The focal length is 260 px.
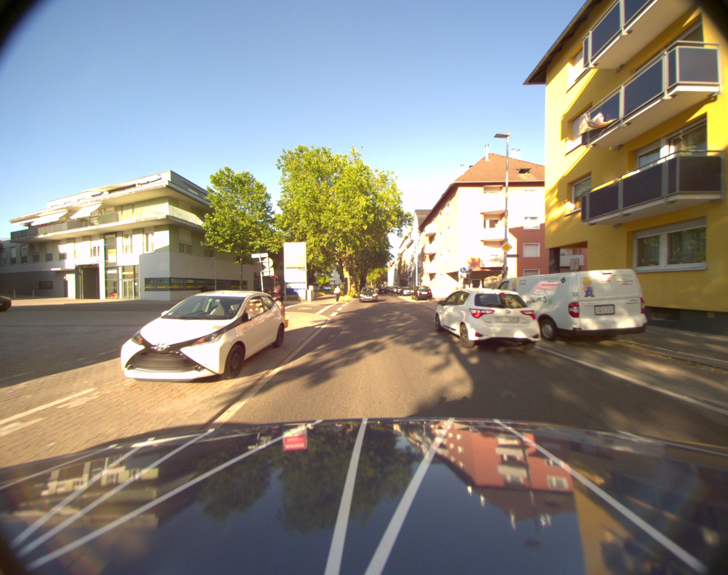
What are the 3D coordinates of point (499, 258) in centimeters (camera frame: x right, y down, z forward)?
(1306, -313, 2486)

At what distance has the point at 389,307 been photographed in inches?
705

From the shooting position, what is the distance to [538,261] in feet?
84.2

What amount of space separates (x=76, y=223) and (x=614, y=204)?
47377 millimetres

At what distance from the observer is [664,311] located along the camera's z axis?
8.12 meters

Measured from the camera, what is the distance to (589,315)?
616 cm

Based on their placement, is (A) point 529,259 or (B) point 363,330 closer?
(B) point 363,330

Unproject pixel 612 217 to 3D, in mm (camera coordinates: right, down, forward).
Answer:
(8033, -2380, 8321)

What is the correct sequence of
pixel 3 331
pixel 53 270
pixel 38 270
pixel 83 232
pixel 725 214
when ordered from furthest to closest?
pixel 38 270
pixel 53 270
pixel 83 232
pixel 3 331
pixel 725 214

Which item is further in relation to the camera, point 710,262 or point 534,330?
point 710,262

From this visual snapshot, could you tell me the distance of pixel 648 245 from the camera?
8920mm

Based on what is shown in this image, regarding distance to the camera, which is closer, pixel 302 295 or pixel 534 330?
pixel 534 330

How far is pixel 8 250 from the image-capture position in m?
40.6

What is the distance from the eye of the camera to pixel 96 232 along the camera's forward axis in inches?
1159

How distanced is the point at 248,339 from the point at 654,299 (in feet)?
39.1

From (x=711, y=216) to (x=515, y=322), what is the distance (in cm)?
684

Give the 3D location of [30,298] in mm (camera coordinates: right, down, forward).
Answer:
(-41935, 1027, 31972)

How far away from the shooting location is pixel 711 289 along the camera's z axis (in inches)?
268

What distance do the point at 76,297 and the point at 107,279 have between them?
7421 mm

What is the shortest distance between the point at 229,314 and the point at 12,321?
1425 cm

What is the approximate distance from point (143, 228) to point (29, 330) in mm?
23479

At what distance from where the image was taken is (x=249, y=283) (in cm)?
4336

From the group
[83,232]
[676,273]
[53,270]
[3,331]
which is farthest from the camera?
[53,270]
